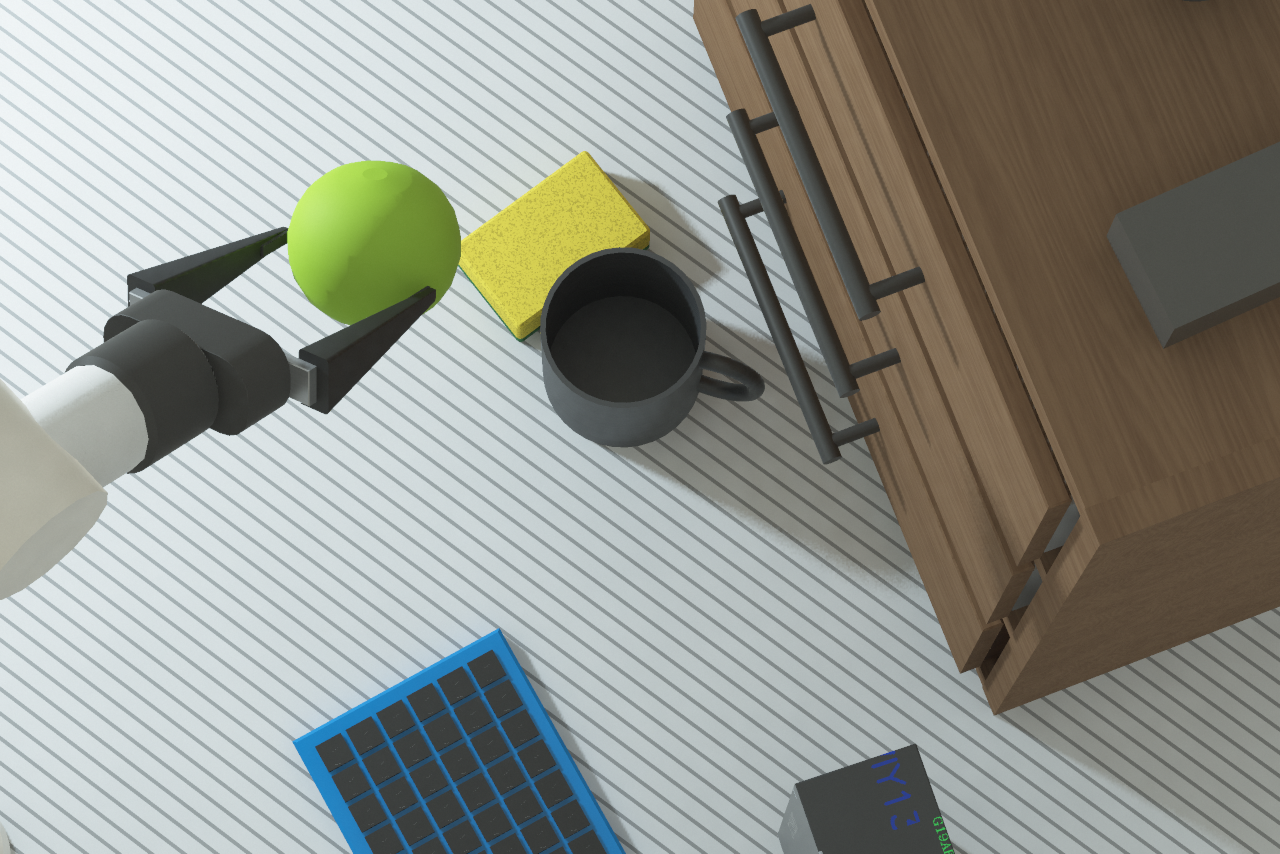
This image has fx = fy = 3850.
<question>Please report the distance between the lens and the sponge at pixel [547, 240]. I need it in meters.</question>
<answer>2.2 meters.</answer>
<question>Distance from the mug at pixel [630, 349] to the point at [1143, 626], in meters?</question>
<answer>0.4 meters.</answer>
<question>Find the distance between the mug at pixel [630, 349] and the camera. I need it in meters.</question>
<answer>2.2 meters.</answer>
